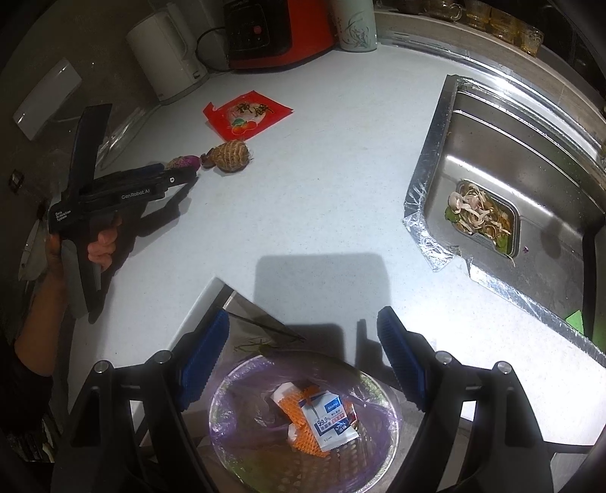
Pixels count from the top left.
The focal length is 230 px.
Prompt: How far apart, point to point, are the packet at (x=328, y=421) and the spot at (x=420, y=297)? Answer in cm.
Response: around 33 cm

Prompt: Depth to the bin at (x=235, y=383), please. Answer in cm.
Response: around 29 cm

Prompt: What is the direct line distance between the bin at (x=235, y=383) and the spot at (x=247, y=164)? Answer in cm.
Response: around 29 cm

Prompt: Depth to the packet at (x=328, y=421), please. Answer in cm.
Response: around 33 cm

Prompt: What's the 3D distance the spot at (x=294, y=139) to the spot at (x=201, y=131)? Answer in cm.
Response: around 17 cm

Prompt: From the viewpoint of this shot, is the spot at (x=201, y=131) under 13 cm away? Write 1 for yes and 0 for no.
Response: 0

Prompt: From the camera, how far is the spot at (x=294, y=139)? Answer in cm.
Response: around 24 cm

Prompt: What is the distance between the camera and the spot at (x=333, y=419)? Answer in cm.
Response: around 33 cm

